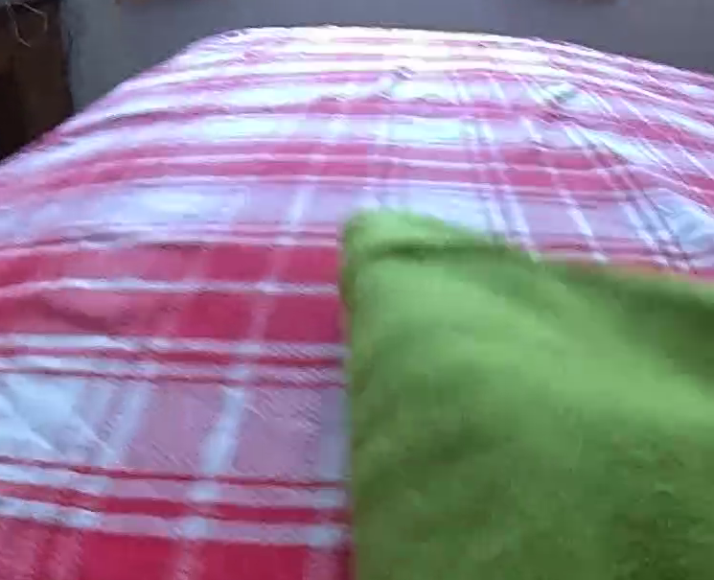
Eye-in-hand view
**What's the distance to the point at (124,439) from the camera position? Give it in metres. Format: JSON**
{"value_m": 0.191}

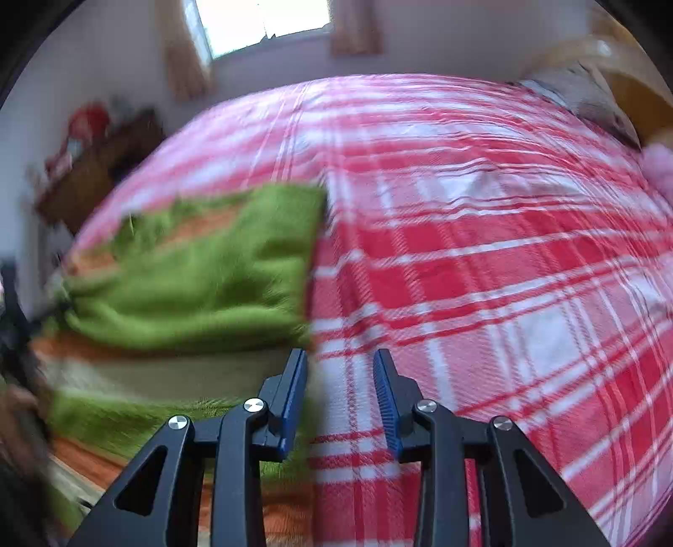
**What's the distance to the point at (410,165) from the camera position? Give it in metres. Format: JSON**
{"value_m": 0.258}

